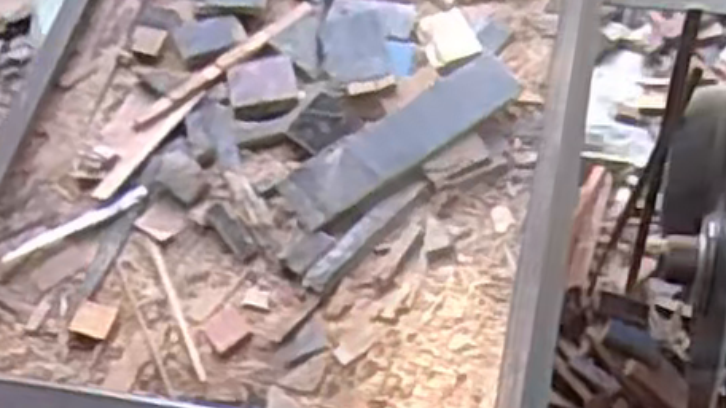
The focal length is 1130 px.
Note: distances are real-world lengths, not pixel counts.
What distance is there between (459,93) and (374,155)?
0.309ft

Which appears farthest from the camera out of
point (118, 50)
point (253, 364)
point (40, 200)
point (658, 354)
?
point (658, 354)

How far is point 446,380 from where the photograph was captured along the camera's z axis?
2.720 ft

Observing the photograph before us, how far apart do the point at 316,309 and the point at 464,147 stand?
0.192 meters

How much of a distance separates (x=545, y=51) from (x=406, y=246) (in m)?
0.254

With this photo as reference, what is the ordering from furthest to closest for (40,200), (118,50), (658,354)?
(658,354)
(118,50)
(40,200)

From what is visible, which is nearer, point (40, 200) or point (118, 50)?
point (40, 200)

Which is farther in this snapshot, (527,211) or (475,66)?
(475,66)

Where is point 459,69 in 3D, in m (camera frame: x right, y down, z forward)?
(0.086, -0.119, 1.007)

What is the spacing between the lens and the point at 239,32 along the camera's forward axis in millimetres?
1086

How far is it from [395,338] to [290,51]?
0.326 meters

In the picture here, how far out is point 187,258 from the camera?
942 mm

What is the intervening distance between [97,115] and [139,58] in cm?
7.7

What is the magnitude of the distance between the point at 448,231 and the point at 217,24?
0.339 m

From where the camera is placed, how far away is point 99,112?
3.422 ft

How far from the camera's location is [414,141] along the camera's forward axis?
0.967 m

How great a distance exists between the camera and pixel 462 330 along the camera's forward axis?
85.2 cm

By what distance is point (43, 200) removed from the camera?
0.987 metres

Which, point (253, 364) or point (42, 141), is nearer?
point (253, 364)

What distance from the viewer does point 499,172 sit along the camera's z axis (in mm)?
948

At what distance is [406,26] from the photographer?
106.5cm

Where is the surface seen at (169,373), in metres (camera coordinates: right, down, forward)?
(-0.151, 0.133, 0.878)

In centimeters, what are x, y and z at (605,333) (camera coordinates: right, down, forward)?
(27.3, 14.6, 126.2)
